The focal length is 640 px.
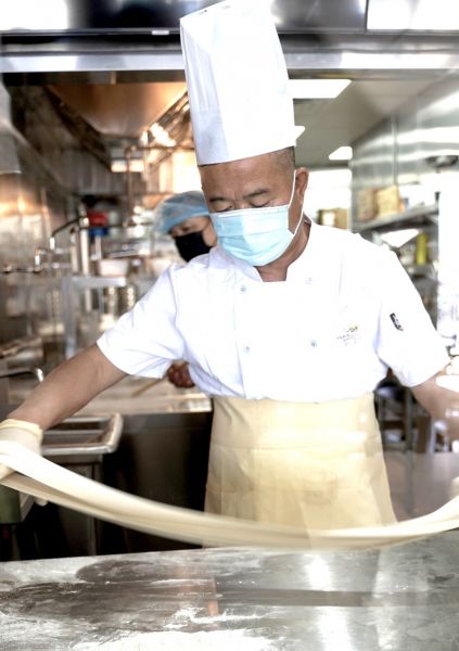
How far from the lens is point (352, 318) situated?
4.26 feet

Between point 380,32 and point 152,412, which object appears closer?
point 380,32

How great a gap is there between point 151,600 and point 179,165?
3.55 m

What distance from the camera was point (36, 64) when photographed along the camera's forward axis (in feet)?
5.39

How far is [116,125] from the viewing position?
3.33 m

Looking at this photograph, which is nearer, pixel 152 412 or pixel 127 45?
pixel 127 45

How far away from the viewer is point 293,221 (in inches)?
49.1

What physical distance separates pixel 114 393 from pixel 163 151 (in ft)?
5.26

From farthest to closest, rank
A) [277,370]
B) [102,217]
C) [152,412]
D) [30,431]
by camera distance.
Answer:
[102,217]
[152,412]
[277,370]
[30,431]

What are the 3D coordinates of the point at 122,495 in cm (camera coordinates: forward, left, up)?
(80, 13, -21)

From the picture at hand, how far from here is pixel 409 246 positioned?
2764 millimetres

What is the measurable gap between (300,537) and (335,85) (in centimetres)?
139

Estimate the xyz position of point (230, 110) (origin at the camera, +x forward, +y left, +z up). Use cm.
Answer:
(120, 0, 40)

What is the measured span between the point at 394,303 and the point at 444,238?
814 mm

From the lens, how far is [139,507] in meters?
0.78

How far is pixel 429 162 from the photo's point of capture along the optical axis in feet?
7.46

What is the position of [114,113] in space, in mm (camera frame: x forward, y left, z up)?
(3096, 555, 1023)

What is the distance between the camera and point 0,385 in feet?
6.97

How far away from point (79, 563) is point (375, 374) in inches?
27.4

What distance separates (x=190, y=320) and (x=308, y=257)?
276mm

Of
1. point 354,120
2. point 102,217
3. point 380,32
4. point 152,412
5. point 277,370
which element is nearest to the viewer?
point 277,370

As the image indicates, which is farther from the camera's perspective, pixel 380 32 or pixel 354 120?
pixel 354 120

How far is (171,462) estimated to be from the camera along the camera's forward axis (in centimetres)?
237
